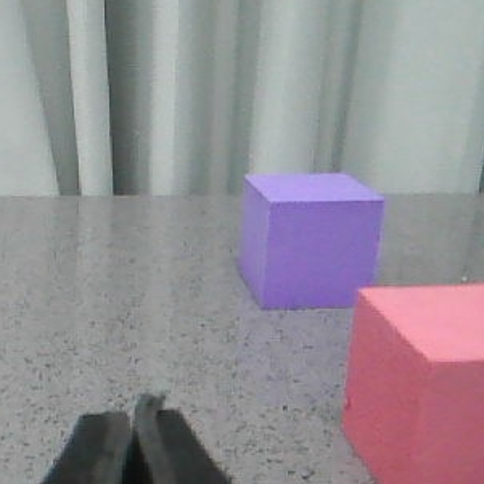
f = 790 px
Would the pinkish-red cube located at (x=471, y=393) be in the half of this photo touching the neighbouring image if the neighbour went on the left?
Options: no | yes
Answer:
no
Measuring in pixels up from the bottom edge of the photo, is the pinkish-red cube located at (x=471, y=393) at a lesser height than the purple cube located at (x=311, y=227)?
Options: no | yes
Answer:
yes
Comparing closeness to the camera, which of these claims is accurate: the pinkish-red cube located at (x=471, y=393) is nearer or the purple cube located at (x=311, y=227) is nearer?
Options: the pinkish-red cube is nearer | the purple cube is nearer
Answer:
the pinkish-red cube is nearer
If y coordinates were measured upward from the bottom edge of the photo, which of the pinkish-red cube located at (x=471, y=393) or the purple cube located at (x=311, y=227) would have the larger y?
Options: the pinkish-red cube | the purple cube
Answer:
the purple cube
